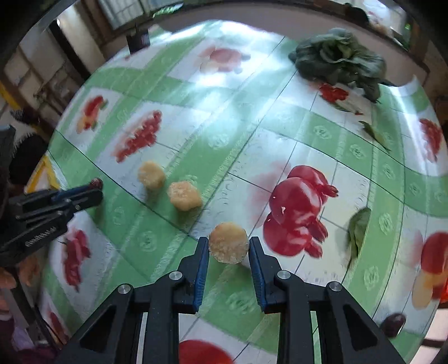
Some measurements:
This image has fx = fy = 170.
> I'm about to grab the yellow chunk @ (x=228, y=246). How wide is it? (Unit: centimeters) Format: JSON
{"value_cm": 2.7}
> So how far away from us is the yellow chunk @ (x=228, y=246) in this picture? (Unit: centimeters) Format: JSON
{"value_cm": 11.1}
